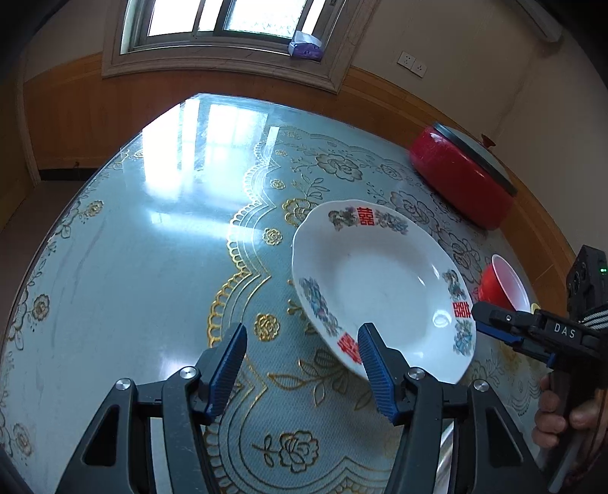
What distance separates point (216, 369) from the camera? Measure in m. Looks like 0.079 m.
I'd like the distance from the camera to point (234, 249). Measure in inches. That's 8.1 in.
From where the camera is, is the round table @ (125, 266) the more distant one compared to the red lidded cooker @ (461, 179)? no
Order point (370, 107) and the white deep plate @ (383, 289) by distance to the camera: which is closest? The closer one is the white deep plate @ (383, 289).
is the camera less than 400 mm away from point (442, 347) yes
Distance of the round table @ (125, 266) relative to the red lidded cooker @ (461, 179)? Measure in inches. I'd say 23.1 in.
